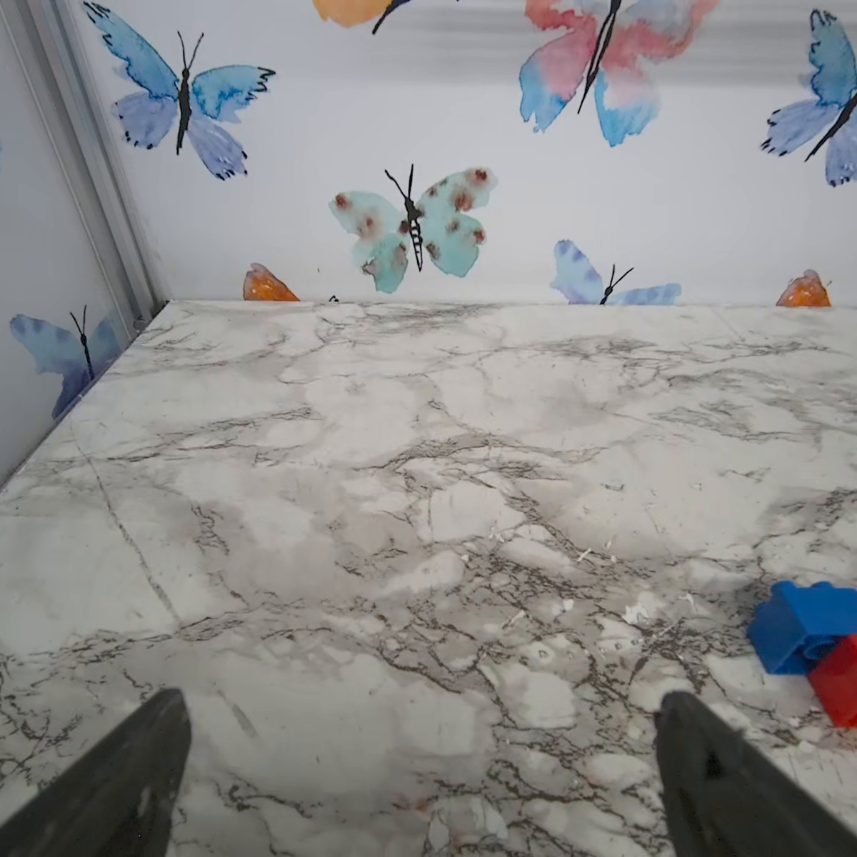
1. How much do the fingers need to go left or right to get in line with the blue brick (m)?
right by 0.151 m
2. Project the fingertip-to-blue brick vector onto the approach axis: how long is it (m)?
0.075 m
